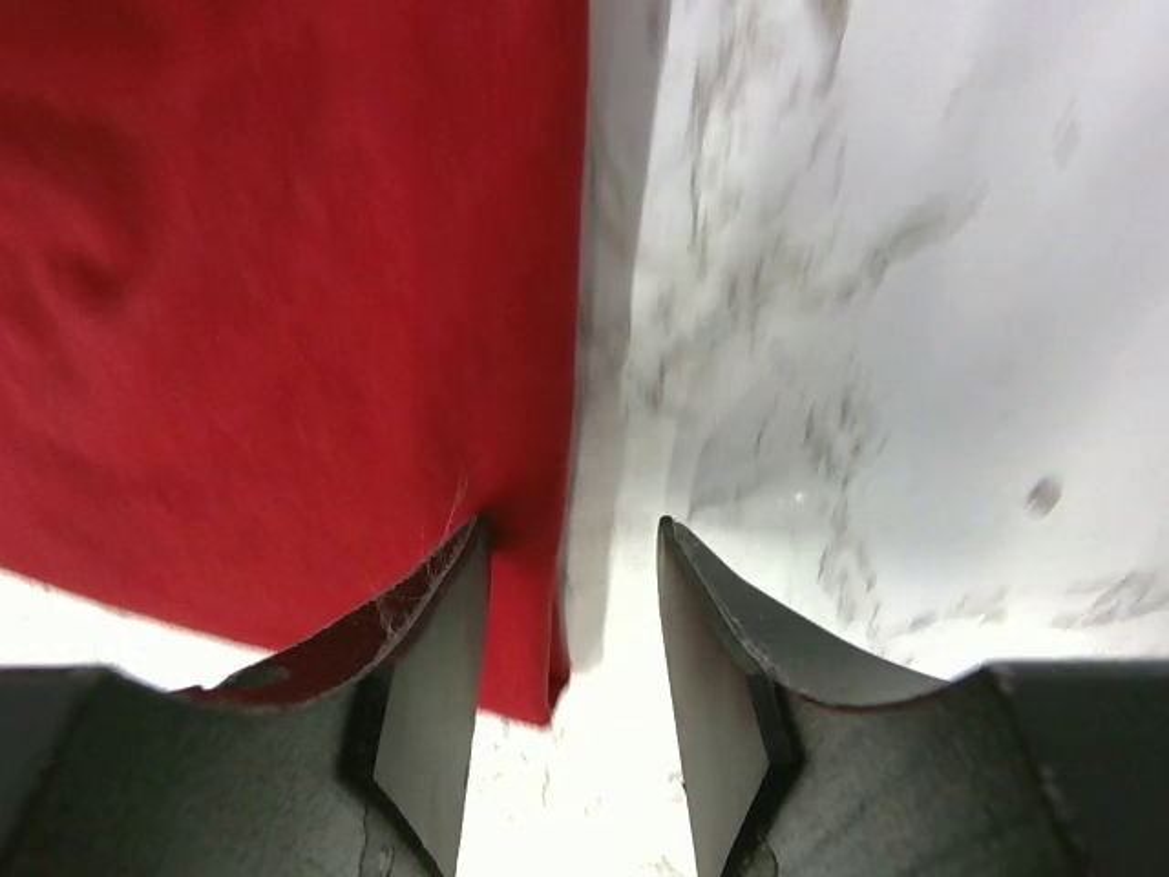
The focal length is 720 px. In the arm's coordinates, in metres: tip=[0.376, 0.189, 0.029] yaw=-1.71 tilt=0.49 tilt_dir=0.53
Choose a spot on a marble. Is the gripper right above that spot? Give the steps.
Marble: pixel (874, 273)
Where the gripper would land: (595, 498)
Offset right in the image ≈ 0.051 m
Offset up in the image ≈ 0.057 m
Image right, in the arm's axes = (cos(yaw), sin(yaw)) = (cos(-1.71), sin(-1.71)) = (-0.139, -0.990)
Image up, in the arm's axes = (-sin(yaw), cos(yaw)) = (0.990, -0.139)
Move = offset right × image right + offset up × image up = 0.051 × (-0.139, -0.990) + 0.057 × (0.990, -0.139) = (0.049, -0.058) m
Target = tip + move = (0.376, 0.189) + (0.049, -0.058) = (0.425, 0.131) m
Length of the move = √(0.049² + (-0.058)²) = 0.076 m
Lined up (within 0.02 m)? 0.076 ≥ 0.02, so no
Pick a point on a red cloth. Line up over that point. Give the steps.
Red cloth: pixel (289, 218)
Where the gripper would land: (595, 498)
Offset right in the image ≈ -0.059 m
Offset up in the image ≈ 0.061 m
Image right, in the arm's axes = (cos(yaw), sin(yaw)) = (cos(-1.71), sin(-1.71)) = (-0.139, -0.990)
Image up, in the arm's axes = (-sin(yaw), cos(yaw)) = (0.990, -0.139)
Move = offset right × image right + offset up × image up = -0.059 × (-0.139, -0.990) + 0.061 × (0.990, -0.139) = (0.069, 0.050) m
Target = tip + move = (0.376, 0.189) + (0.069, 0.050) = (0.445, 0.239) m
Length of the move = √(0.069² + 0.050²) = 0.085 m
Lined up to begin with (within 0.02 m)? 0.085 ≥ 0.02, so no
